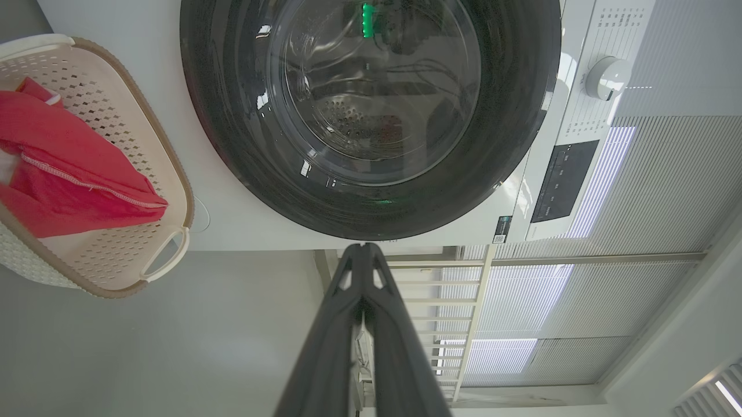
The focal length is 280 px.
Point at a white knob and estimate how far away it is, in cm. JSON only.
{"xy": [609, 76], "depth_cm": 39.2}
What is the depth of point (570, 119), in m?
0.439
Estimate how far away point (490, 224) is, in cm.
54.7
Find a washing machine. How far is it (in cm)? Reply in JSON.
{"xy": [369, 120], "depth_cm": 47.3}
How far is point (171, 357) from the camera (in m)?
0.614
